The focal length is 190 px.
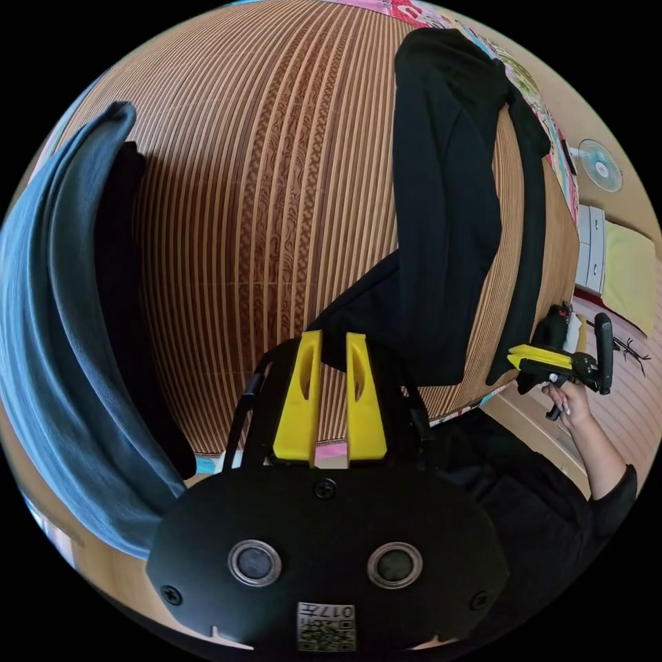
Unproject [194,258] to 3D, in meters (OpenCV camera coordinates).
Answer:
(-0.139, -0.079, 0.155)

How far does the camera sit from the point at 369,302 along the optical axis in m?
0.232

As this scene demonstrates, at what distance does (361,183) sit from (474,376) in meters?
0.484

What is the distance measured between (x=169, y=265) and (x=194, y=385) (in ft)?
0.476

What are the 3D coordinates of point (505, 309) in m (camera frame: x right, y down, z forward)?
(0.428, -0.070, 0.368)

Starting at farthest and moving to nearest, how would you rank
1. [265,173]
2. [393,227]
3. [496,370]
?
[496,370]
[393,227]
[265,173]

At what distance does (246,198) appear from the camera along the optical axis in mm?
150

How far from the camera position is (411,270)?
0.749ft

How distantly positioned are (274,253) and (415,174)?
0.670 feet

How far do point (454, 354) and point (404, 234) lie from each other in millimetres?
246

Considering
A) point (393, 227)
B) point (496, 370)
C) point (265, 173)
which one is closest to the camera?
point (265, 173)

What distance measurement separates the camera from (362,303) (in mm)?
230

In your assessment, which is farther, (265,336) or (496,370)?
(496,370)

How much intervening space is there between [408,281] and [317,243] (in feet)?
0.402

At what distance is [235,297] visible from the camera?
7.37 inches

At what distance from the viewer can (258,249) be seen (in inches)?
6.96

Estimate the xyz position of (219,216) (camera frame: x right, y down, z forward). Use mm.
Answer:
(-112, -118, 148)

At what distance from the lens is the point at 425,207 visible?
0.663 ft

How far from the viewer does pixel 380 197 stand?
19.2 centimetres

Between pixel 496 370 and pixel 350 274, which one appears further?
pixel 496 370

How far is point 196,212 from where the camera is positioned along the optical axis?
0.449 feet

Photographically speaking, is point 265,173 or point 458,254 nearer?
point 265,173

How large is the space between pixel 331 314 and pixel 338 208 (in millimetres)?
120
